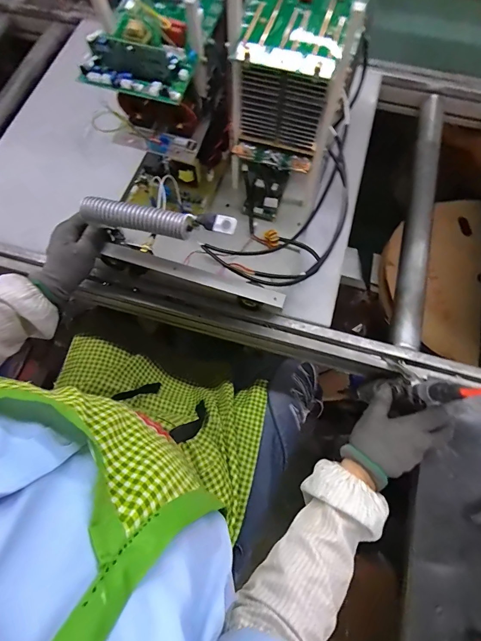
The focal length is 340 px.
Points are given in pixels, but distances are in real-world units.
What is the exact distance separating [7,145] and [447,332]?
0.959 m

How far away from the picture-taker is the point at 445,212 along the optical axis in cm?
81.0

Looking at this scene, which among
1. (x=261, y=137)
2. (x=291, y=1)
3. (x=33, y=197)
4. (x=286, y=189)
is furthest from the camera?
(x=33, y=197)

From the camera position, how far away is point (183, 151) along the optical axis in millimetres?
472

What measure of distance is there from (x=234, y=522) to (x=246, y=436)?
0.457ft

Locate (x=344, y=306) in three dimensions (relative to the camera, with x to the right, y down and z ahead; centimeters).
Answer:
(33.5, -4.6, 110.4)

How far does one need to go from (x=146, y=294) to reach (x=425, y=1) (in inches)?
40.33

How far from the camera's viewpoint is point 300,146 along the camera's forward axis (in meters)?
0.491

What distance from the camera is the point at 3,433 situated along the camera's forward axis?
0.807 ft

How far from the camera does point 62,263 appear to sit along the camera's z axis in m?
0.468

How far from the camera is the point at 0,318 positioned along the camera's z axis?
43.6 cm

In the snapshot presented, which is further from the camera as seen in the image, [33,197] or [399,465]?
[33,197]

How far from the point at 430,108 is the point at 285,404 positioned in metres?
0.682

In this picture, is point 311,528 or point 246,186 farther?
point 246,186

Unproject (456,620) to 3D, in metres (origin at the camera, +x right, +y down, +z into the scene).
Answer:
(0.255, 0.354, 0.404)

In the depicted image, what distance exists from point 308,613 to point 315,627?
0.040 ft

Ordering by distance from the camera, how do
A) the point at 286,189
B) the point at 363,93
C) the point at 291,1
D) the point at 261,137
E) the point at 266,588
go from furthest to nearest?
the point at 363,93 > the point at 286,189 > the point at 261,137 > the point at 291,1 > the point at 266,588

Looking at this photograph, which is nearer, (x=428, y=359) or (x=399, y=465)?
(x=399, y=465)

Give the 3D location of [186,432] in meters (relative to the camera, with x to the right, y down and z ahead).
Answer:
(-0.081, 0.166, 0.507)

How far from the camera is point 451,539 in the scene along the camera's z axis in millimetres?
433

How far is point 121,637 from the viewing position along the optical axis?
17.8 cm

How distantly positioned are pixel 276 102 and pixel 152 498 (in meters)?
0.470

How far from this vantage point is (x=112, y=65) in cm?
38.0
